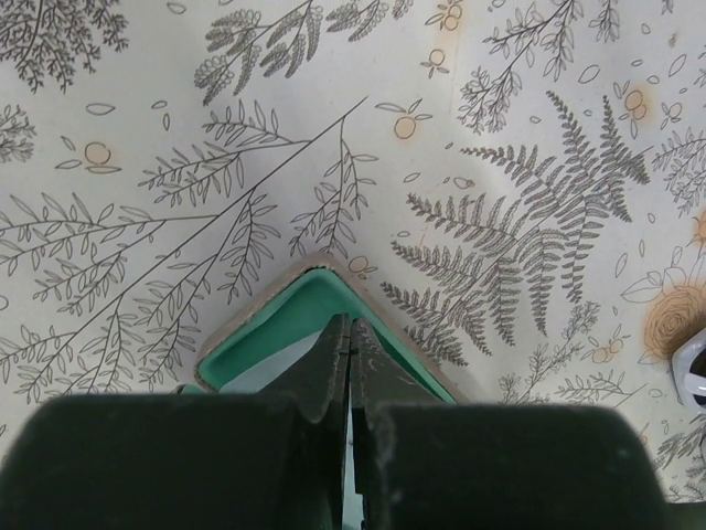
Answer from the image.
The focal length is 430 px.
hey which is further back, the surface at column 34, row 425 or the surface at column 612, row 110 The surface at column 612, row 110.
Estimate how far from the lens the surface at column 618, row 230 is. 20.3cm.
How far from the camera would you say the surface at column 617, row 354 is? 22.7cm.
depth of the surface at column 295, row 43 14.5cm.
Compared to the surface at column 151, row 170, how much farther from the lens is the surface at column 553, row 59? 2.4cm.
